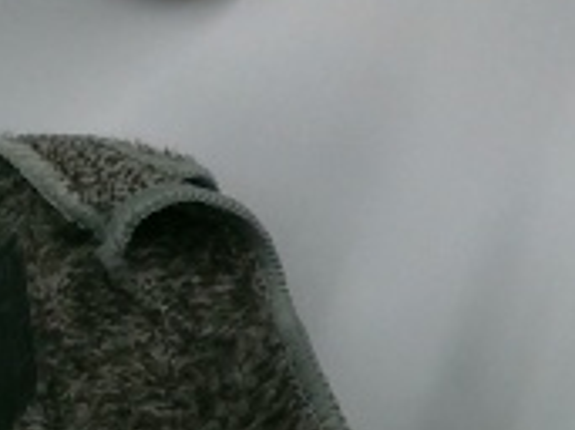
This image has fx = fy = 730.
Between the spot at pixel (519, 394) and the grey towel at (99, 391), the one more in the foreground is the grey towel at (99, 391).
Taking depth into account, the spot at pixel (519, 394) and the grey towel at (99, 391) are 9.4 cm apart.
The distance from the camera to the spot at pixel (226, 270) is 15.7 cm.
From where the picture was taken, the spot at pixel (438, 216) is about 18.6 cm away.
